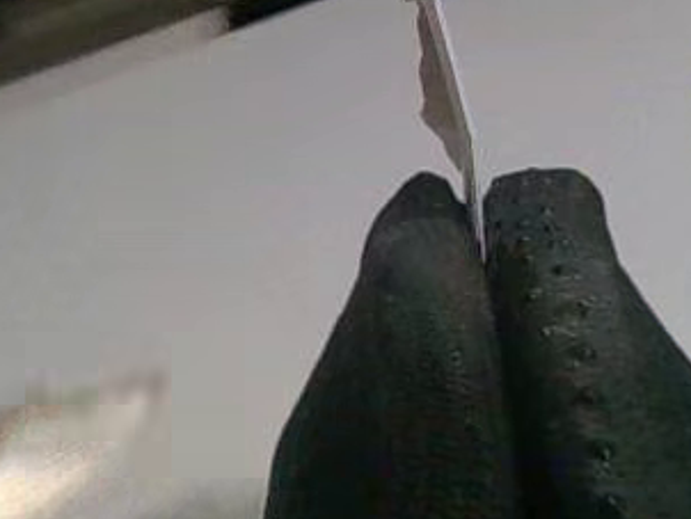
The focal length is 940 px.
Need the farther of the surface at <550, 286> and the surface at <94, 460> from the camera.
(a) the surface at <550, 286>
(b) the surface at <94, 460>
(b)
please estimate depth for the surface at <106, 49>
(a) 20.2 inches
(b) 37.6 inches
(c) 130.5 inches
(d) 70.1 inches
(b)
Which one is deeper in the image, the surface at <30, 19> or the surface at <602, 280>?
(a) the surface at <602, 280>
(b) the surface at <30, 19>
(b)
